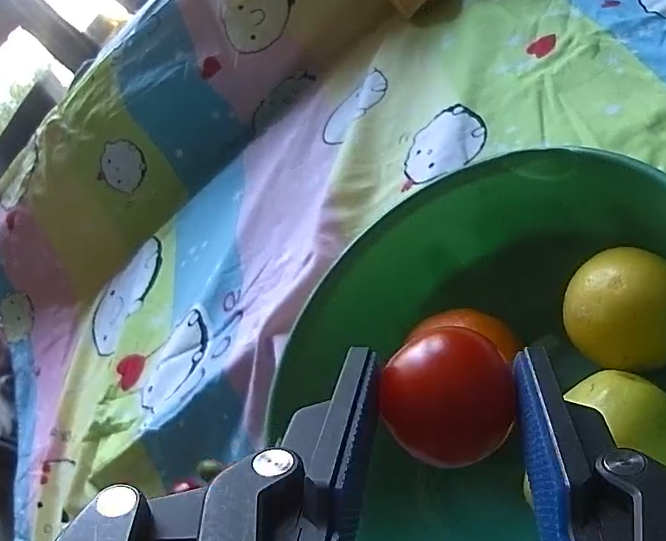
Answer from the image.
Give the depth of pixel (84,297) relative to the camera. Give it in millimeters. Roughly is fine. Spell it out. seven hundred twenty-seven millimetres
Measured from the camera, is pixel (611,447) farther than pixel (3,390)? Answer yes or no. no
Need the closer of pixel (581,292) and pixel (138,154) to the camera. pixel (581,292)
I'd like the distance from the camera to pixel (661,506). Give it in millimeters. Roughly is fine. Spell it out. sixty-three millimetres
